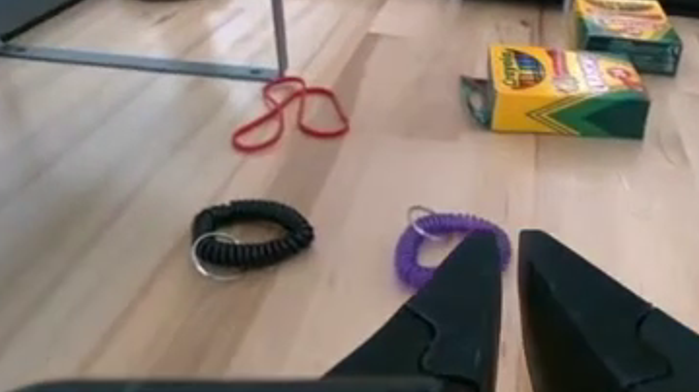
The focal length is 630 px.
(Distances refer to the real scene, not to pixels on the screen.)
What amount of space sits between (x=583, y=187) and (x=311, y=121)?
0.556 ft

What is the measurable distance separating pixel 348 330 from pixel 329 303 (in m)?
0.017

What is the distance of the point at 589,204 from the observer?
320mm

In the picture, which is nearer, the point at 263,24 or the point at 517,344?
the point at 517,344

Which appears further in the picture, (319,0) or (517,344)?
(319,0)

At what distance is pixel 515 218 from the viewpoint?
0.314m

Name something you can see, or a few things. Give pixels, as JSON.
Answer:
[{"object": "purple coil", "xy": [449, 247]}]

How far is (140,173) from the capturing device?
13.97 inches

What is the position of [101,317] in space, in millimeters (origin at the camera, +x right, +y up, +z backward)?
(-97, -48, -274)

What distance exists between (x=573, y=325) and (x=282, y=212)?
0.805 ft

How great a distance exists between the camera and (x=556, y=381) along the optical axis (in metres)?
0.080

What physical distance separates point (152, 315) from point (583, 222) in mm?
203

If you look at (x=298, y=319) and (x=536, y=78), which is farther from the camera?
(x=536, y=78)

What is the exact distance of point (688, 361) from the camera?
0.058 m

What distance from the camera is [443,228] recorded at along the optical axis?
303 mm

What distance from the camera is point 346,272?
0.288m

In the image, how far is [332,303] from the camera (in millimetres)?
273

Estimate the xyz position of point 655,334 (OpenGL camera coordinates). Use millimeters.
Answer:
(33, -15, -64)
